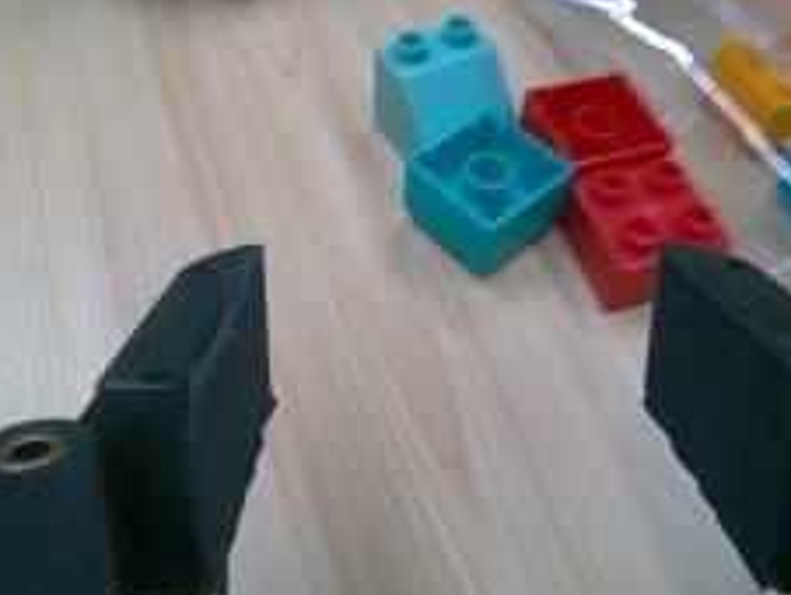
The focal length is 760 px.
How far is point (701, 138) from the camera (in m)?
0.239
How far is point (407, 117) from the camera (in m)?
0.214
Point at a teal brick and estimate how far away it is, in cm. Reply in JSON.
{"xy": [439, 68], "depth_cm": 21.1}
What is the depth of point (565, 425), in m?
0.178
